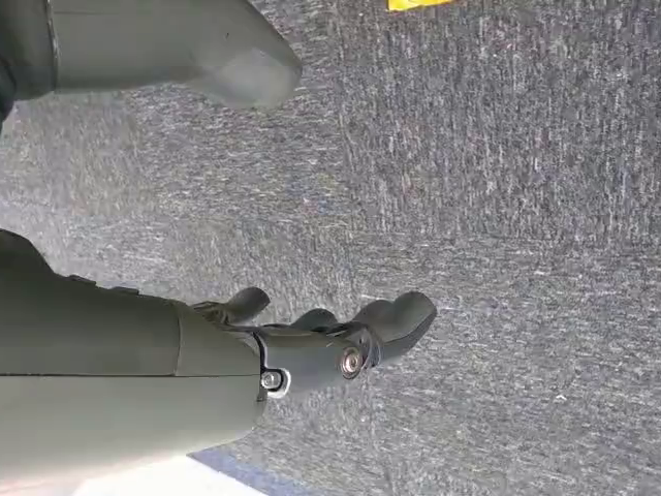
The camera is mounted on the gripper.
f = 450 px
1. Which of point (387, 214) and point (309, 421) is the camera farther from? Reply in plain English.
Given point (387, 214) and point (309, 421), the farther one from the lens is point (309, 421).
2. Which of point (89, 148) and point (293, 215) is the camera farther from? Reply in plain English.
Given point (89, 148) and point (293, 215), the farther one from the lens is point (89, 148).
3. Which of point (288, 311) and point (475, 283) is the camera farther from? Reply in plain English.
Given point (288, 311) and point (475, 283), the farther one from the lens is point (288, 311).
4. How much distance separates the camera from point (472, 473)? No need to be exact. Reply in plain English.
In camera coordinates, point (472, 473) has a depth of 85 cm.
5. What's the spatial distance between point (309, 421) and point (89, 148)? No need to be exact. Reply in plain English.
Straight-line distance, point (309, 421) to point (89, 148): 87 cm.
6. how far apart point (387, 214) and point (293, 215)
No need to be exact. Reply in plain English.
Point (293, 215) lies at a distance from point (387, 214) of about 19 cm.
